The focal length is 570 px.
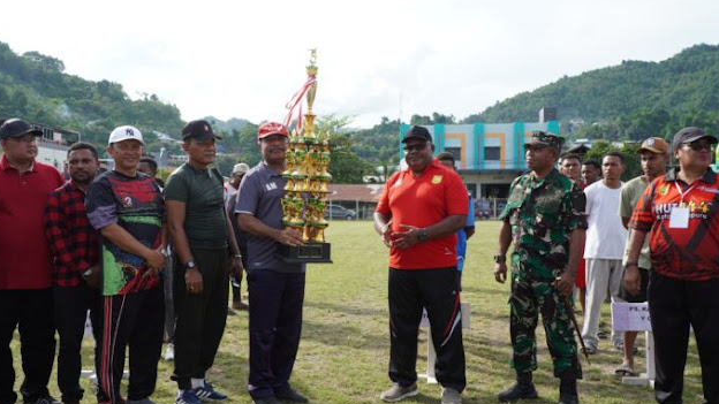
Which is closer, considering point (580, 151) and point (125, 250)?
point (125, 250)

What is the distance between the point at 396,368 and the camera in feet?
16.7

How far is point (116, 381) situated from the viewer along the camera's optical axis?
14.3 feet

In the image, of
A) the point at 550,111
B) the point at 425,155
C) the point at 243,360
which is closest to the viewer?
the point at 425,155

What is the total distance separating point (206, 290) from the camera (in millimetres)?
4732

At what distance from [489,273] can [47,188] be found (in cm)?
1031

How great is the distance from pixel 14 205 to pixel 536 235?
4.16m

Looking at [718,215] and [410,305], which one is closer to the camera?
[718,215]

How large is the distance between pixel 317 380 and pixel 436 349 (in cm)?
130

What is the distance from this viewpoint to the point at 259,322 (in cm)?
478

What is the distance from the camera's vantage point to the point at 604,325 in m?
7.69

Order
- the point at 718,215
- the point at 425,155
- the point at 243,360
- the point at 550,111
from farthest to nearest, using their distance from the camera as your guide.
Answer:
the point at 550,111
the point at 243,360
the point at 425,155
the point at 718,215

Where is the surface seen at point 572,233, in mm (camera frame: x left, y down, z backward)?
(-1744, 255, -4707)

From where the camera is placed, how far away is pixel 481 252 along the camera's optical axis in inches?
698

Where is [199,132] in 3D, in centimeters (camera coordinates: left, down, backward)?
(132, -57, -475)

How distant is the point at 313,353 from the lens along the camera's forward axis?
21.5ft

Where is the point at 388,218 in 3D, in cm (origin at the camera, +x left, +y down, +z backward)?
(-28, 15, -543)

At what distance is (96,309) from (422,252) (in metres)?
2.66

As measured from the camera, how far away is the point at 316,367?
600cm

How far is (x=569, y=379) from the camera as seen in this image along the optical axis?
4.71 m

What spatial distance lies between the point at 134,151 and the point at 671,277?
418 centimetres

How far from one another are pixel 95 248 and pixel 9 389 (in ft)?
4.29

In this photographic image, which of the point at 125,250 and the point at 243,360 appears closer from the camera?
the point at 125,250
